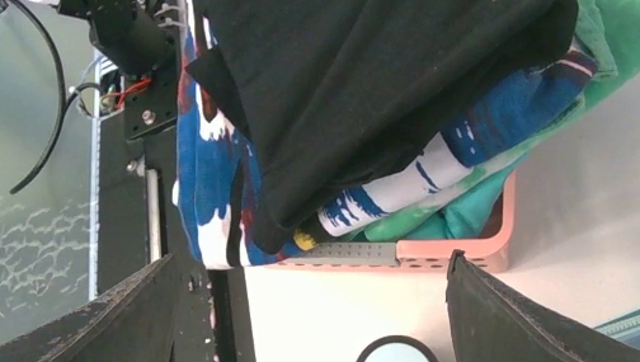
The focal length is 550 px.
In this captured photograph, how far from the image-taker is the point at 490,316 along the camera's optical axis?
110mm

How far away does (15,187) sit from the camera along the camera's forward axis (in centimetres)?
61.0

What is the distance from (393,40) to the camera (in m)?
0.277

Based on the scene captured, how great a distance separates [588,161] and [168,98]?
39.6 cm

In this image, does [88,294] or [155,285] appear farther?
[88,294]

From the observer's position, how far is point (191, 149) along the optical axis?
1.206ft

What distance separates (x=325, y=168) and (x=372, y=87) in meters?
0.051

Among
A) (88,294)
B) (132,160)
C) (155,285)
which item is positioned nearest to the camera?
(155,285)

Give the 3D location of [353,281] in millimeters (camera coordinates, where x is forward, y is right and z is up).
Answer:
(414, 25, -77)

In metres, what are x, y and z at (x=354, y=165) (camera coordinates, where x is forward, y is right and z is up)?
(0.244, 0.015, 0.006)

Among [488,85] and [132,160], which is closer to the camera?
[488,85]

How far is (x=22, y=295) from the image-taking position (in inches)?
20.95

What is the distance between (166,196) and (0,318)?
20.9 centimetres

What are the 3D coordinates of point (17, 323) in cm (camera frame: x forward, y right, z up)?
(51.9, -29.3, -13.8)

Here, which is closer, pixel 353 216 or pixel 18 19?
pixel 353 216

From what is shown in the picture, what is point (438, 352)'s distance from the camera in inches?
14.44

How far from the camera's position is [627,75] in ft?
0.952

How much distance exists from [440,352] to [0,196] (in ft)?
1.694

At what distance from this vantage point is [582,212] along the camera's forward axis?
372mm

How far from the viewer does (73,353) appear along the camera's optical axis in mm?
84

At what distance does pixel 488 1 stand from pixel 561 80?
50 millimetres

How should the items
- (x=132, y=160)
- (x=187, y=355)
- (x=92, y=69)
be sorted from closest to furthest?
(x=187, y=355), (x=132, y=160), (x=92, y=69)
